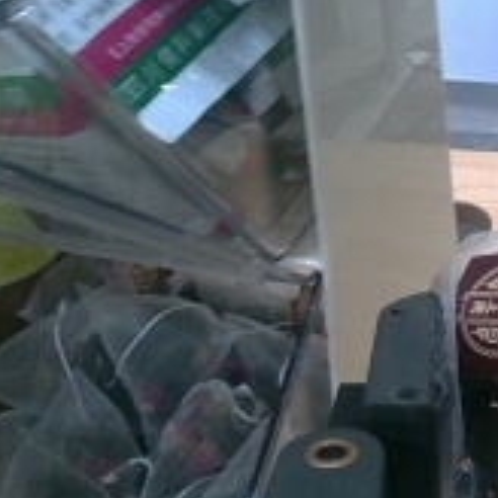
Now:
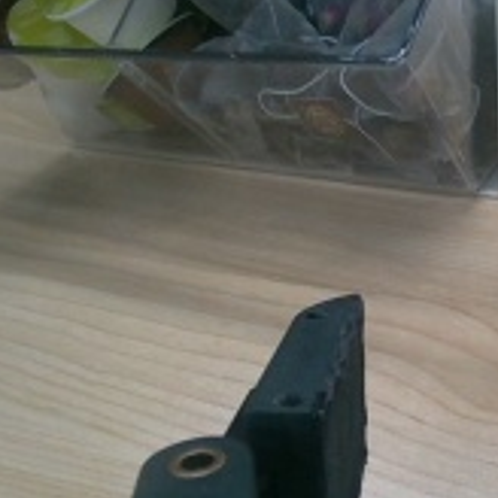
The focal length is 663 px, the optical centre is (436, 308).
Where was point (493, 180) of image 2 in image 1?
out of view
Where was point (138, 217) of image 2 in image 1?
out of view
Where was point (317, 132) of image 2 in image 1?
out of view
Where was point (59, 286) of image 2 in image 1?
out of view
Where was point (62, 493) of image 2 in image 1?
out of view
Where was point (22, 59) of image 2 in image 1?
out of view
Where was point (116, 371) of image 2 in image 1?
out of view
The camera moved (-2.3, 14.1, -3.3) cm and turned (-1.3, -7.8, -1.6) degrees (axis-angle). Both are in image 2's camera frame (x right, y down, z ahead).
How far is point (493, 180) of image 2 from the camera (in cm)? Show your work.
In image 1: out of view, so can't triangulate
Estimated depth ≈ 25.9 cm
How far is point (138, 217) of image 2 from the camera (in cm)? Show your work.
In image 1: out of view, so can't triangulate
Estimated depth ≈ 30.0 cm
